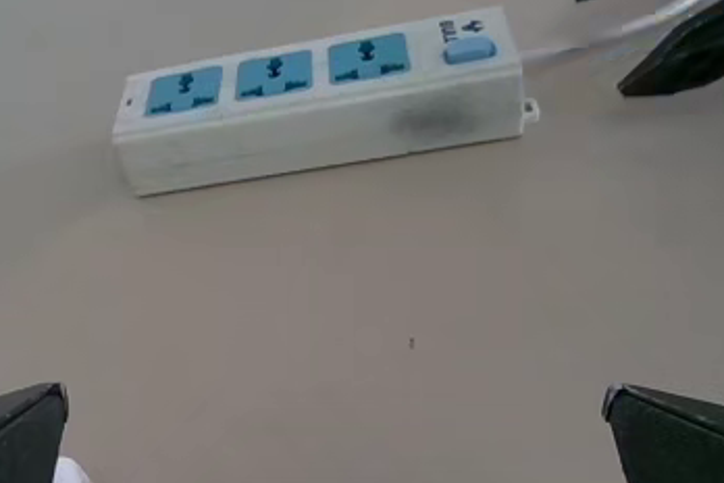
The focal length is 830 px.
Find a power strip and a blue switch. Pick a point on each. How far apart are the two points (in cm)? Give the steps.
Power strip: at (437, 82), depth ≈ 32.1 cm
Blue switch: at (467, 51), depth ≈ 32.2 cm
Offset in the image plane ≈ 1.8 cm
Depth offset = 32.2 - 32.1 = 0.1 cm
Straight-line distance = sqrt(offset in the image plane^2 + depth offset^2) = sqrt(1.8^2 + 0.1^2) = 1.8 cm
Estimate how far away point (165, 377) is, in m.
0.288
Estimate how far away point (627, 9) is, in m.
0.369
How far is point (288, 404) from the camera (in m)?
0.268
